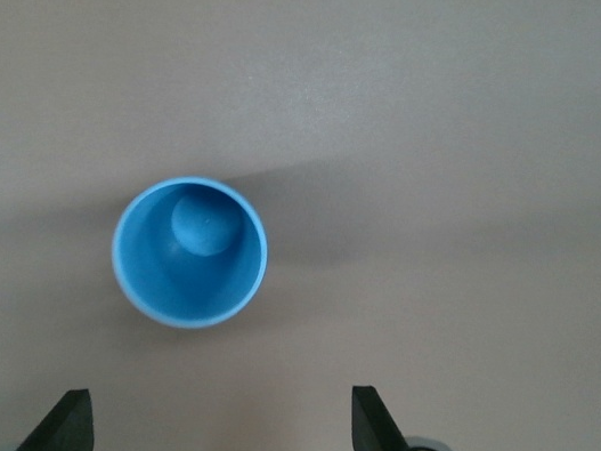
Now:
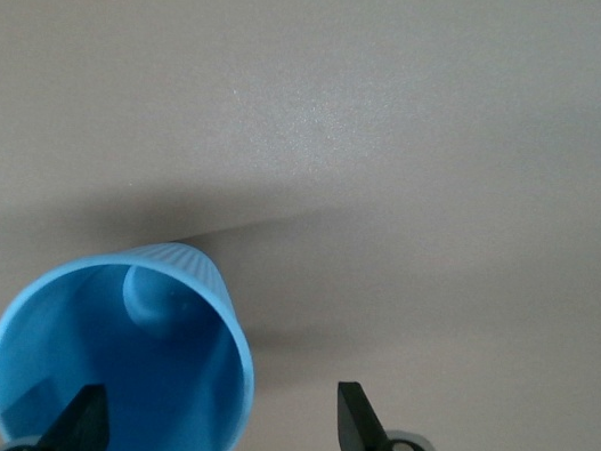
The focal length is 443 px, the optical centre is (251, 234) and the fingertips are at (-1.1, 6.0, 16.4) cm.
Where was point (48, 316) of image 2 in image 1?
[133, 233]
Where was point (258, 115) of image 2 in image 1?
[266, 94]
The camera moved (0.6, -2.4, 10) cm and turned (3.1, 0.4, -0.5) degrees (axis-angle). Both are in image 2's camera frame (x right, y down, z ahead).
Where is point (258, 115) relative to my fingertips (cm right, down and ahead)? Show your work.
Same point in image 1: (266, 94)
Lens distortion: small
Without the rotation = (266, 94) rotated by (-3.1, -0.4, 0.5) degrees = (264, 120)
Disparity in x = 264 − 258 = 6 px, too small to triangulate
Depth by eye ≈ 22.9 cm
Right of the camera = (x − centre x) × depth ÷ focal length = (258 − 251) × 22.9 ÷ 443 = 0.4 cm
Down from the camera = (y − centre y) × depth ÷ focal length = (115 − 234) × 22.9 ÷ 443 = -6.2 cm
From the fingertips = (right, down, depth) − fingertips = (0.4, -6.2, 22.9) − (-1.1, 6.0, 16.4) = (1.5, -12.2, 6.5) cm
If I closed now, would that point be between the fingertips? no
